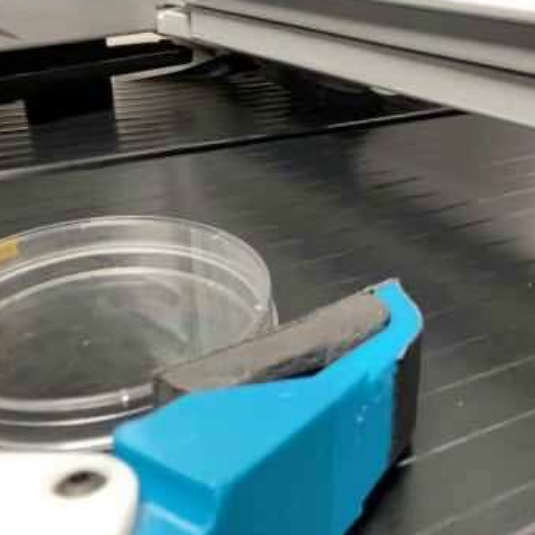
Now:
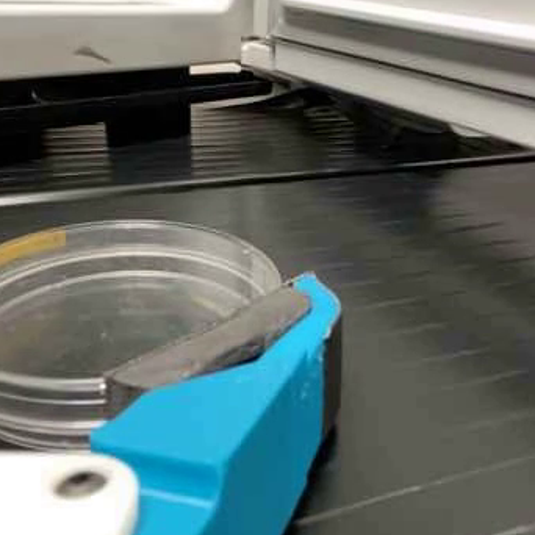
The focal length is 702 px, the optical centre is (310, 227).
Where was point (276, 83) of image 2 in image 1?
[197, 51]
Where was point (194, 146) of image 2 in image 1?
[119, 119]
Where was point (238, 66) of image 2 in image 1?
[156, 35]
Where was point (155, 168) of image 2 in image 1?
[77, 144]
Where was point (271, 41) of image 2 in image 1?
[186, 8]
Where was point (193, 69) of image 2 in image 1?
[110, 41]
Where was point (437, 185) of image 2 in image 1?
[360, 144]
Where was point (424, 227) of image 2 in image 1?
[349, 186]
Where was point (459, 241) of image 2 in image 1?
[375, 197]
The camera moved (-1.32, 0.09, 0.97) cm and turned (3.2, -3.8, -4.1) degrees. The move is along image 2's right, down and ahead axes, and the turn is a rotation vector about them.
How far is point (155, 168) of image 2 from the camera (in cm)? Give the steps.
Same point in image 1: (77, 144)
Lens distortion: small
Without the rotation = (77, 144) rotated by (-3.2, 3.8, 4.1) degrees = (134, 170)
Disparity in x = 134 - 155 = -21 px
Pixels from centre = 134 - 310 = -176 px
Depth = (focal length × move right - pixels from centre × move ahead) / disparity = (702 × (-1.32) - (-176) × 0.97) / (-21) = (-926.64 - (-170.72)) / (-21) = -755.92 / (-21) = 36.0 cm
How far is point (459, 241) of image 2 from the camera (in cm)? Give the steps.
Same point in image 1: (375, 197)
Lens distortion: small
Without the rotation = (375, 197) rotated by (-3.2, 3.8, 4.1) degrees = (423, 243)
Disparity in x = 423 - 459 = -36 px
Pixels from centre = 423 - 310 = 113 px
Depth = (focal length × move right - pixels from centre × move ahead) / disparity = (702 × (-1.32) - 113 × 0.97) / (-36) = (-926.64 - 109.61) / (-36) = -1036.25 / (-36) = 28.8 cm
